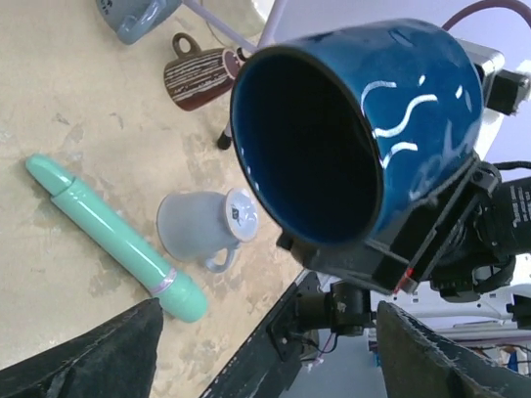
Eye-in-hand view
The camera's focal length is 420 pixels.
Lengthwise, the dark blue mug at (x=358, y=98) comes in at around 11.4 cm.
The dark blue mug at (x=358, y=98) is roughly 7.9 cm across.
Relative to the camera, the dark blue mug at (x=358, y=98) sits at a depth of 14.9 cm.
